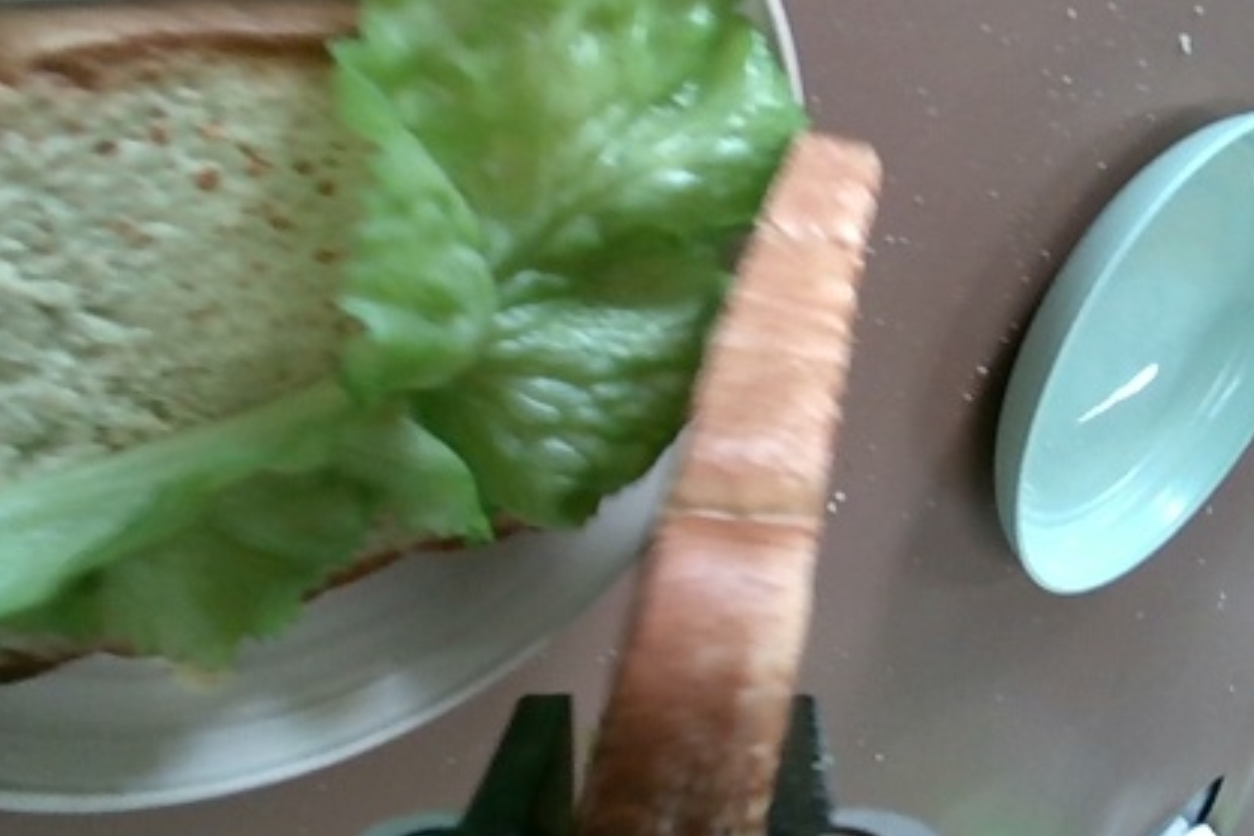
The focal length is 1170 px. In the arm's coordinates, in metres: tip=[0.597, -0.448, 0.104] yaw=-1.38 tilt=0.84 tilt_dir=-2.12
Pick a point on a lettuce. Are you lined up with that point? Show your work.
Lettuce: at (491, 278)
Where the gripper would land if it went straight down: (400, 461)
Error right in the image ≈ 0.018 m
Error up in the image ≈ 0.039 m
Image right, in the arm's axes = (cos(yaw), sin(yaw)) = (cos(-1.38), sin(-1.38)) = (0.190, -0.982)
Image up, in the arm's axes = (-sin(yaw), cos(yaw)) = (0.982, 0.190)
Move = error right × image right + error up × image up = 0.018 × (0.190, -0.982) + 0.039 × (0.982, 0.190) = (0.042, -0.010) m
Target = tip + move = (0.597, -0.448) + (0.042, -0.010) = (0.639, -0.458) m
Distance to move = √(0.042² + (-0.010)²) = 0.043 m
Lined up (within 0.02 m)? 0.043 ≥ 0.02, so no
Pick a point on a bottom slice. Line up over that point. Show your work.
Bottom slice: at (58, 311)
Where the gripper would land if it went straight down: (400, 461)
Error right in the image ≈ -0.042 m
Error up in the image ≈ 0.050 m
Image right, in the arm's axes = (cos(yaw), sin(yaw)) = (cos(-1.38), sin(-1.38)) = (0.190, -0.982)
Image up, in the arm's axes = (-sin(yaw), cos(yaw)) = (0.982, 0.190)
Move = error right × image right + error up × image up = -0.042 × (0.190, -0.982) + 0.050 × (0.982, 0.190) = (0.041, 0.051) m
Target = tip + move = (0.597, -0.448) + (0.041, 0.051) = (0.638, -0.397) m
Distance to move = √(0.041² + 0.051²) = 0.065 m
Lined up already (within 0.02 m)? 0.065 ≥ 0.02, so no
